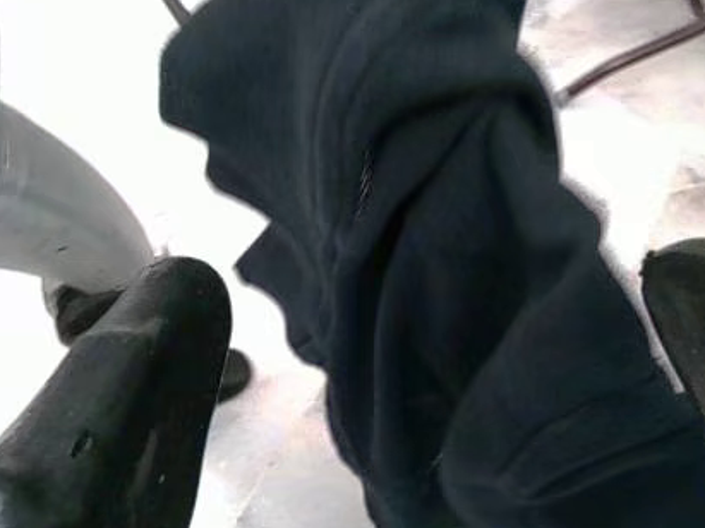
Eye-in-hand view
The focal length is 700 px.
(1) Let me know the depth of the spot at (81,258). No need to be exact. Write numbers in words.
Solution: seventeen inches
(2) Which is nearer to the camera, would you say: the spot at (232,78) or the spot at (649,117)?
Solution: the spot at (232,78)
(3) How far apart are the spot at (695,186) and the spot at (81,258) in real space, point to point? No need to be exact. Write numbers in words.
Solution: thirty-two inches
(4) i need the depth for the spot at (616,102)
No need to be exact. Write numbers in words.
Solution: forty inches
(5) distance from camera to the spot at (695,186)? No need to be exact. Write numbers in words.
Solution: thirty-seven inches
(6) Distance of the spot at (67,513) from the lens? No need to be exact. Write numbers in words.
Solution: two inches
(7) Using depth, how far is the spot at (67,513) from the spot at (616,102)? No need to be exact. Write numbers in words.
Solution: forty-two inches
